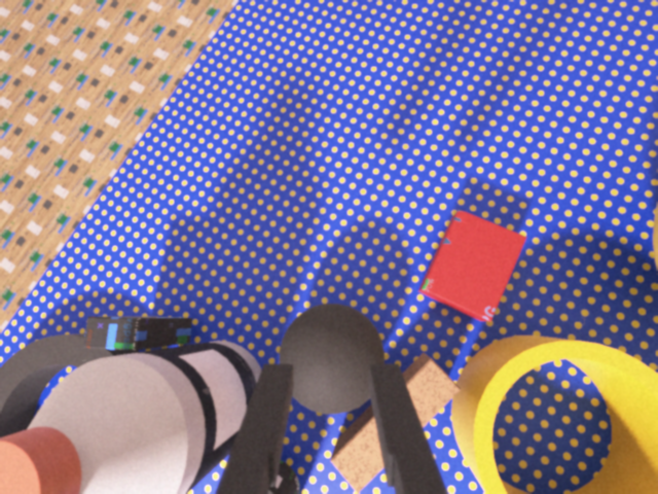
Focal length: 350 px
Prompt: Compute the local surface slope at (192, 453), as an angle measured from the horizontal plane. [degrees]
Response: 90

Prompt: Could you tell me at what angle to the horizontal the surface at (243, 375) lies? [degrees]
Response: 90

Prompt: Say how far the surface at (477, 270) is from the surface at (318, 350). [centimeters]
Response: 9.9

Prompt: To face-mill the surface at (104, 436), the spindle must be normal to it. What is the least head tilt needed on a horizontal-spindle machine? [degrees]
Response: 36

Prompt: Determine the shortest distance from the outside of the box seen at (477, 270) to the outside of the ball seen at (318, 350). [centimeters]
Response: 3.4

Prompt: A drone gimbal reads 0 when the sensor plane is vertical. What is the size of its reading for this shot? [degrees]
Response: 76

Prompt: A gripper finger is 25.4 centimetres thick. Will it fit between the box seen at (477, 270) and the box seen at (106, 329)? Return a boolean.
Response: False

